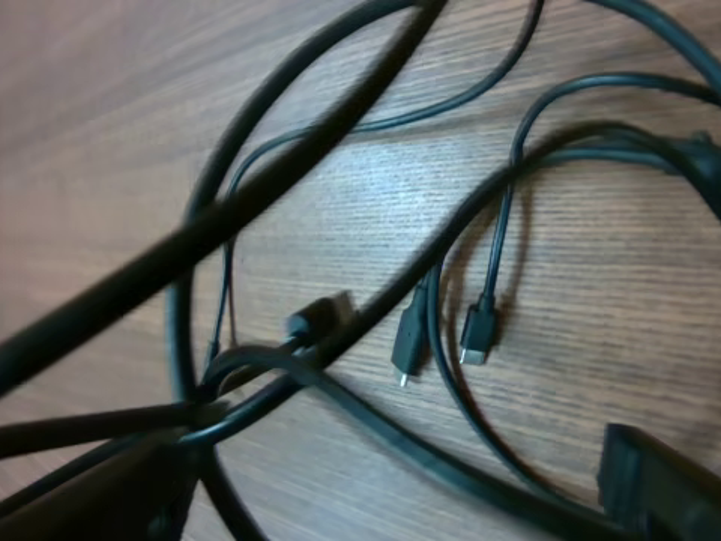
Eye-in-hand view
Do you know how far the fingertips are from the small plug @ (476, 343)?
approx 79 mm
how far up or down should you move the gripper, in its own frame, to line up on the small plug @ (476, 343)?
down by 23 mm
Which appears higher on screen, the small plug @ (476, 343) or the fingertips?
the small plug @ (476, 343)
